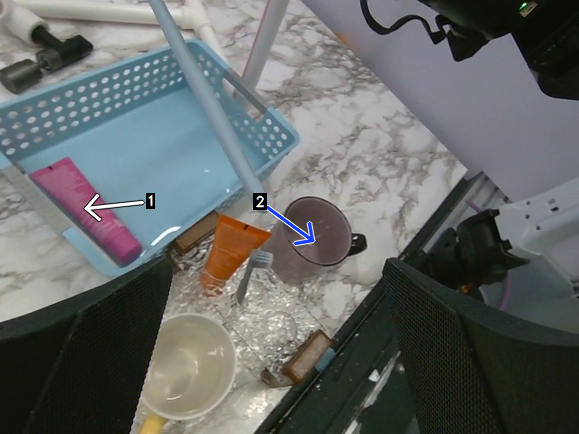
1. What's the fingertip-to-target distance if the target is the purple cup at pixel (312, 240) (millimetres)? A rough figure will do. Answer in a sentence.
I estimate 345 mm.
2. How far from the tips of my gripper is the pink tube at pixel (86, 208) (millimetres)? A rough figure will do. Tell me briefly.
321 mm in a straight line.
